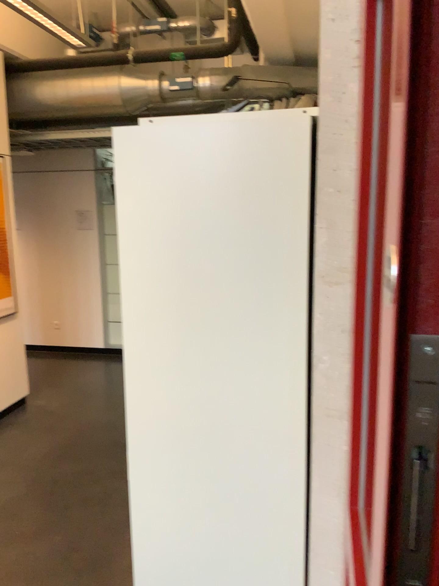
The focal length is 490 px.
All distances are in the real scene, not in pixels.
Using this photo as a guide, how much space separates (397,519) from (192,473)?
943mm

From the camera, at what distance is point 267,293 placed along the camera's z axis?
1.23 meters

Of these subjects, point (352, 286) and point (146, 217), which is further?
point (146, 217)

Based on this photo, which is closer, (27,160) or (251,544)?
(251,544)

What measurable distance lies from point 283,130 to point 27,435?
3341 millimetres

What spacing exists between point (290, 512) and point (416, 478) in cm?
94

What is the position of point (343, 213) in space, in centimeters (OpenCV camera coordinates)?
(26, -15, 102)

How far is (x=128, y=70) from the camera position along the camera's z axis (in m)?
4.01

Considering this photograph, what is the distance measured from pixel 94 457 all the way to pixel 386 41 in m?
3.21

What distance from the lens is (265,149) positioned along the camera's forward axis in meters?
1.17

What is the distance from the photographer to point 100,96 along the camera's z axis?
412 cm

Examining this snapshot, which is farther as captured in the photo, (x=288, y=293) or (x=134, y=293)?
(x=134, y=293)

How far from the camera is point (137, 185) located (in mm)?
1254

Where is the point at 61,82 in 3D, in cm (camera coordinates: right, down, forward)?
(-131, -171, 408)

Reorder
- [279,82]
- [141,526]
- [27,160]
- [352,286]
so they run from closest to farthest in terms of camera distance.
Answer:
1. [352,286]
2. [141,526]
3. [279,82]
4. [27,160]

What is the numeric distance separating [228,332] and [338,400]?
1.08ft

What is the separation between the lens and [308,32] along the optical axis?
3887 mm

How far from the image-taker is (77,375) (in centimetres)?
496

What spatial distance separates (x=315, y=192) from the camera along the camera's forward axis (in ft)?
3.59

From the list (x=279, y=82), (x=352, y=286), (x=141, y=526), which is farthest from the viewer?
(x=279, y=82)

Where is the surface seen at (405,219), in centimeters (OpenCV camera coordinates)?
(18, -6, 47)

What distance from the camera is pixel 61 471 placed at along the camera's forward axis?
3.19 metres

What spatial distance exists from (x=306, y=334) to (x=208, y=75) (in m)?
3.41
